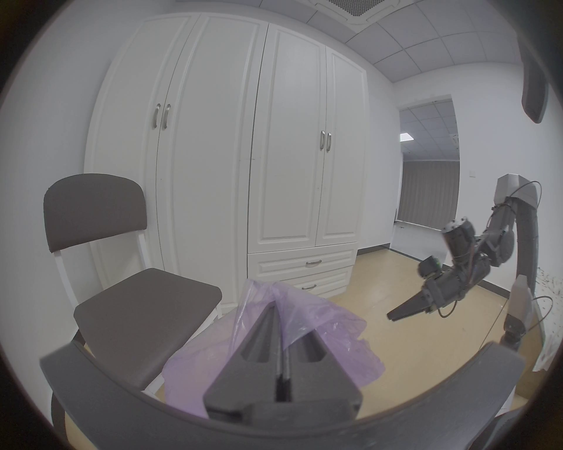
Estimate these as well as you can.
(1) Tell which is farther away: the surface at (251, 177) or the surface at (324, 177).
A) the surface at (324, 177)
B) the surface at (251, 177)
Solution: A)
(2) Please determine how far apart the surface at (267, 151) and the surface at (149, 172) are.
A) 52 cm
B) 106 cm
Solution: A)
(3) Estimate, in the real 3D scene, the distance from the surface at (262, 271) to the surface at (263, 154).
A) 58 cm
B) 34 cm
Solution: A)
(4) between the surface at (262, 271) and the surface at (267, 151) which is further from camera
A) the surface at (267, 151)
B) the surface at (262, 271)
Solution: B)
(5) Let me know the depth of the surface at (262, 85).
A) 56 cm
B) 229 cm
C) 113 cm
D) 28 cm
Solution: A)
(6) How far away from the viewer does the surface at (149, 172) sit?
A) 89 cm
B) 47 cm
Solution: B)
